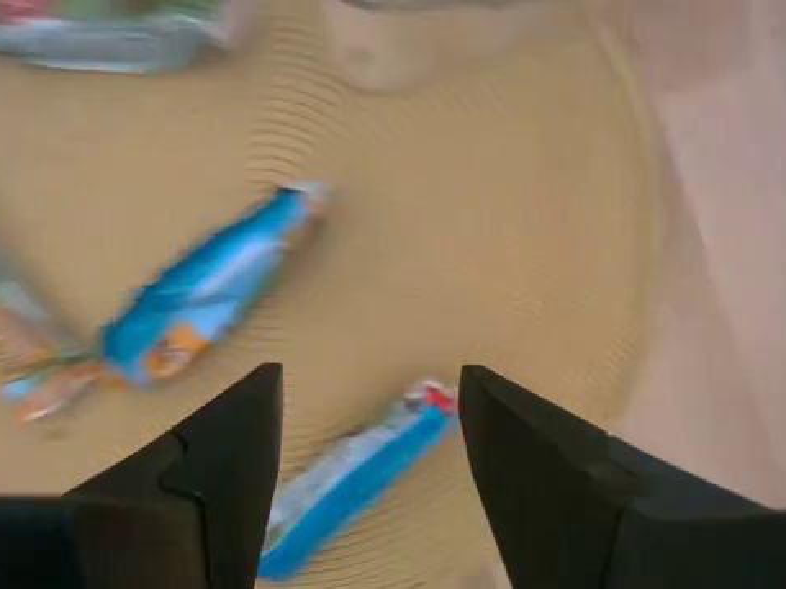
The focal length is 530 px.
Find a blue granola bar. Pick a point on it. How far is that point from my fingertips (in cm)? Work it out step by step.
Where the fingertips would meet: pixel (371, 382), depth ≈ 10.9 cm
Blue granola bar: pixel (351, 476), depth ≈ 22.0 cm
Ahead = object depth - fingertip depth = 22.0 - 10.9 = 11.1 cm
Right of the fingertips ≈ 0.2 cm
Down from the fingertips ≈ 5.9 cm
Total distance = √(ahead² + right² + down²) = √(11.1² + 0.2² + 5.9²) = 12.6 cm
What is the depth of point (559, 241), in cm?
23.9
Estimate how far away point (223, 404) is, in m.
0.078
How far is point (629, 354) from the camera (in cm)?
24.1
